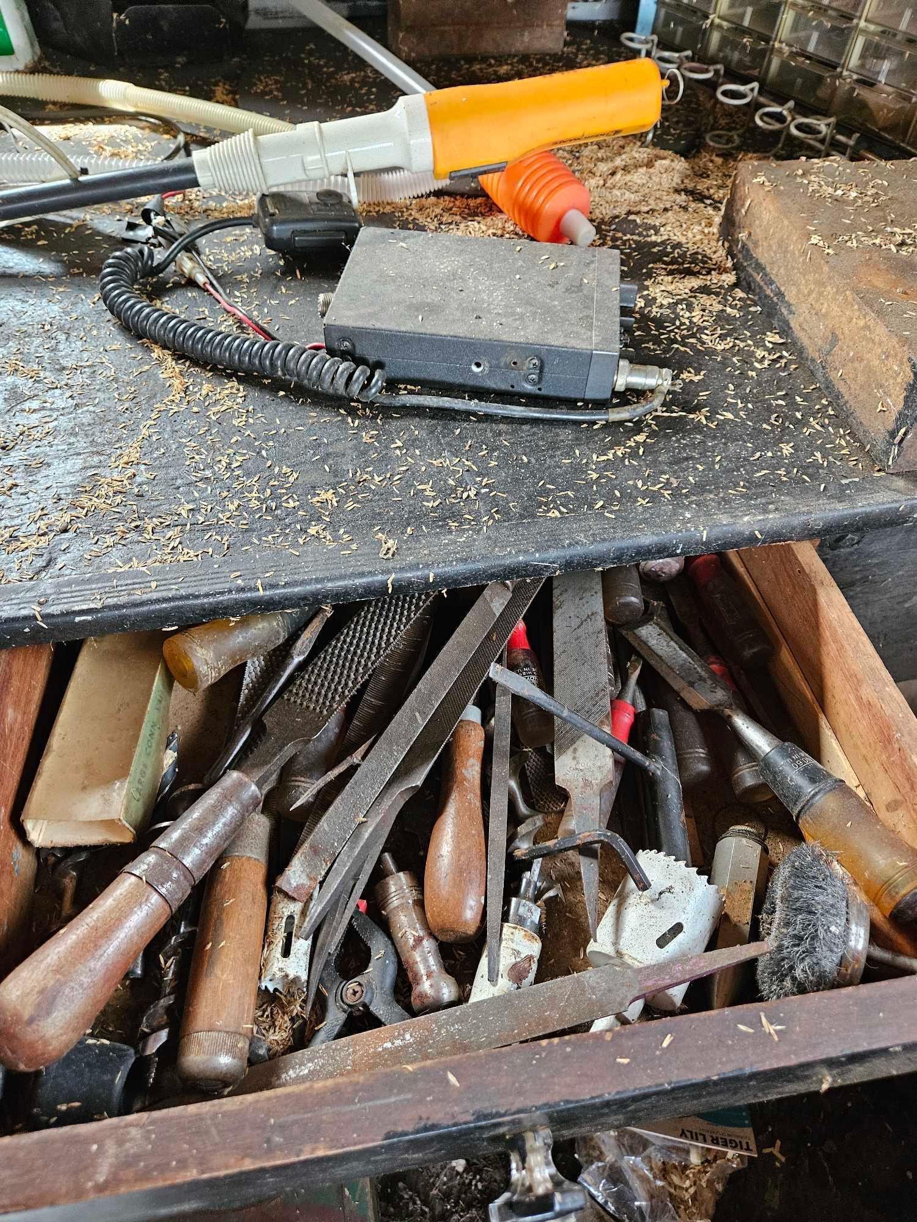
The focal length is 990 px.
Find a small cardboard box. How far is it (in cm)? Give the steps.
Position in the image: (103, 744)
Endpoints: (68, 844), (142, 632)
Span in the image = √((142 - 68)² + (844 - 632)²) = 225 px
Real span ≈ 12.3 cm
Distance from the camera = focal length × real span / span in the image = 990 × 12.3 / 225 = 54.1 cm
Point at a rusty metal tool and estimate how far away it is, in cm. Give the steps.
Position in the image: (493, 1019)
Endpoints: (232, 1092), (764, 949)
Span in the image = √((764 - 232)² + (1092 - 949)²) = 551 px
Real span ≈ 25.0 cm
Distance from the camera = focal length × real span / span in the image = 990 × 25.0 / 551 = 44.9 cm
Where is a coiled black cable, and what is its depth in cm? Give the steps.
Position in the image: (226, 342)
Endpoints: (99, 283), (373, 398)
Span in the image = √((373 - 99)² + (398 - 283)²) = 297 px
Real span ≈ 17.4 cm
Distance from the camera = focal length × real span / span in the image = 990 × 17.4 / 297 = 58.0 cm
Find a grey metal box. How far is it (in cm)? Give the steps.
Position in the image: (479, 313)
Endpoints: (335, 296), (618, 330)
Span in the image = √((618 - 335)² + (330 - 296)²) = 285 px
Real span ≈ 16.3 cm
Distance from the camera = focal length × real span / span in the image = 990 × 16.3 / 285 = 56.6 cm
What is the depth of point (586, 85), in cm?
66.7
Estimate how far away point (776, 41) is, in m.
0.864
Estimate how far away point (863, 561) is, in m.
0.636
